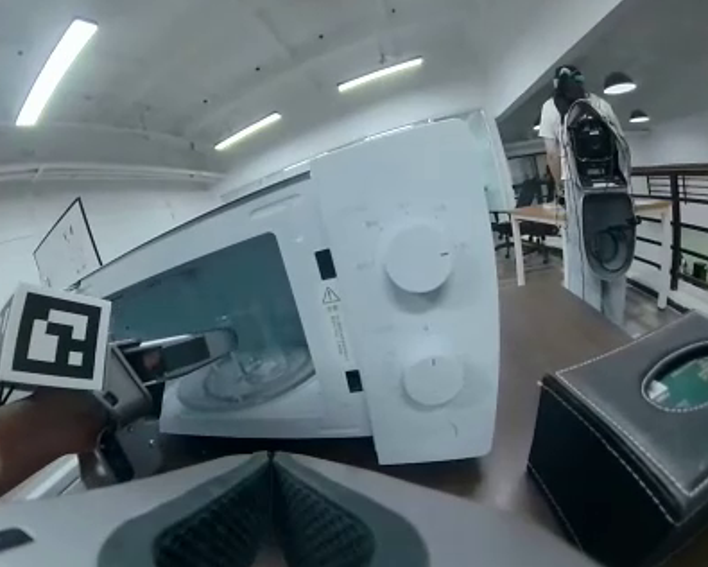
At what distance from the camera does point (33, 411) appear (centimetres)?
8.0 cm.
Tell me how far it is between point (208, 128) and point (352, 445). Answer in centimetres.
Best guess: 592.7 cm.
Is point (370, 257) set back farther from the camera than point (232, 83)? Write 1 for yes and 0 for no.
0
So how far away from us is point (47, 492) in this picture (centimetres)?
That's 11.6 cm.
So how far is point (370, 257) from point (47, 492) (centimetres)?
About 41.8 cm, straight-line.
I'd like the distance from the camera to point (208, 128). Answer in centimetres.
I'd say 444.9 cm.
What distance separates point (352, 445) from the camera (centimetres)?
Approximately 25.2 cm.
